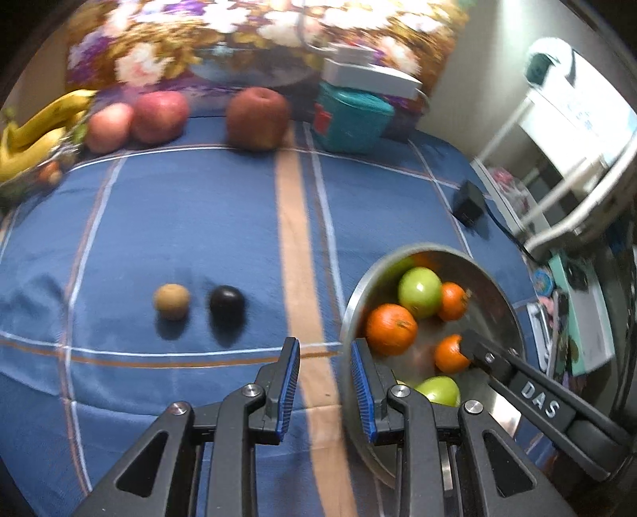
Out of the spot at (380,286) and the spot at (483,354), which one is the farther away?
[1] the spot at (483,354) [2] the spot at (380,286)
[2] the spot at (380,286)
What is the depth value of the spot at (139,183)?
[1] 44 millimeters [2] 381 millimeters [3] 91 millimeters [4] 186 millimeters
[4] 186 millimeters
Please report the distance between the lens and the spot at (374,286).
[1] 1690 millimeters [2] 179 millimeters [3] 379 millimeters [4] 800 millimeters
[2] 179 millimeters
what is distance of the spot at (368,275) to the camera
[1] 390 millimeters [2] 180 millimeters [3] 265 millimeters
[2] 180 millimeters
